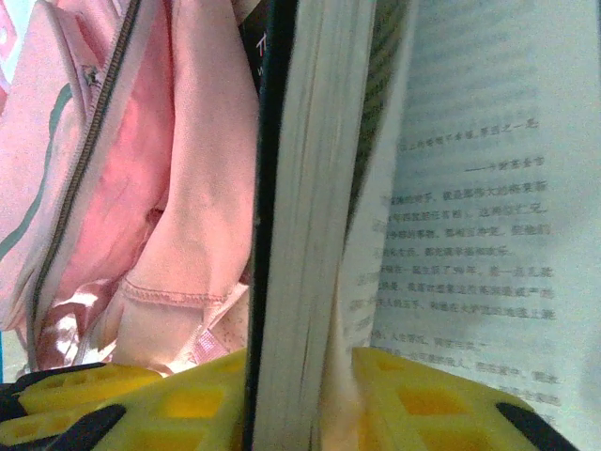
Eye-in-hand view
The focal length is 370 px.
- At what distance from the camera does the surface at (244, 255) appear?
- That's 17.3 centimetres.
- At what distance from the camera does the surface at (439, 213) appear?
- That's 14.1 centimetres.
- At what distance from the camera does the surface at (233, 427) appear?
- That's 6.0 centimetres.
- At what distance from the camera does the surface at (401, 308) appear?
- That's 15.3 centimetres.
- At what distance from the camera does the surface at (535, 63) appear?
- That's 11.9 centimetres.
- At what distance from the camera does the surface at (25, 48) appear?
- That's 22.8 centimetres.
